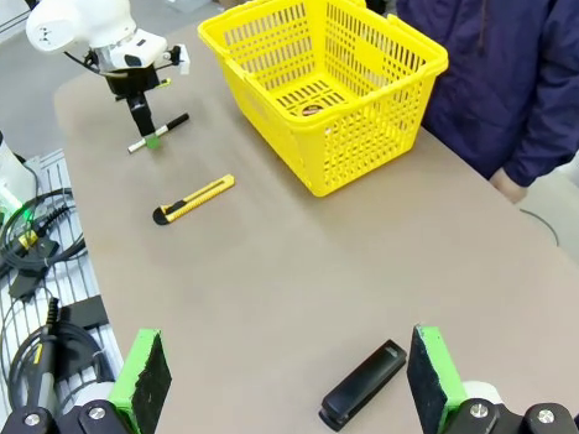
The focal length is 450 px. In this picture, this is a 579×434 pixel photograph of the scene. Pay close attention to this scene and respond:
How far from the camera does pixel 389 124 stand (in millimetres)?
605

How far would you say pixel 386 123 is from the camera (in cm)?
60.2

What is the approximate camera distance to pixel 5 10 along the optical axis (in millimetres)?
3281

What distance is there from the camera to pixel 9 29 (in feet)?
11.211

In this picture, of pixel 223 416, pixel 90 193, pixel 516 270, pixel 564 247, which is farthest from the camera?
pixel 564 247

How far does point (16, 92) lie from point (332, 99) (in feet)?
9.640

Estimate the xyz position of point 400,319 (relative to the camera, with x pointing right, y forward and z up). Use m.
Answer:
(0.140, 0.549, -0.131)

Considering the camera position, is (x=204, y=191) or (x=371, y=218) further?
(x=204, y=191)

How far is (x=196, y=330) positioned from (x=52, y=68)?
10.172ft

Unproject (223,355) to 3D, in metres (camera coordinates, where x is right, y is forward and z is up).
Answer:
(-0.084, 0.551, -0.177)

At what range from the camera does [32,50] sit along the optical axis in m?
3.181

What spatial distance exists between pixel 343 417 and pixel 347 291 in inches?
7.21

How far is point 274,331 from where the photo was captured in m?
0.563

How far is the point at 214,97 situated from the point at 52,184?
48.0 centimetres

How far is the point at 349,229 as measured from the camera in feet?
2.111

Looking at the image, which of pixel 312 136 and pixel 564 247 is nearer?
pixel 312 136

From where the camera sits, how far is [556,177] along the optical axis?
5.805 feet

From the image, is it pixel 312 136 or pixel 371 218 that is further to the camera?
pixel 371 218

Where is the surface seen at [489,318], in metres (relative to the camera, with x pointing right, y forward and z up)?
(0.257, 0.529, -0.132)

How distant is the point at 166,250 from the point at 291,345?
24.7 centimetres

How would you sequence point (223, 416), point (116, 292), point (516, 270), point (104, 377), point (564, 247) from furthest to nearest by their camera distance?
point (564, 247), point (104, 377), point (116, 292), point (516, 270), point (223, 416)

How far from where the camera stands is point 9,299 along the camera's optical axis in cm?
80.8

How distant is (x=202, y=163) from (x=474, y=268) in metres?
0.476
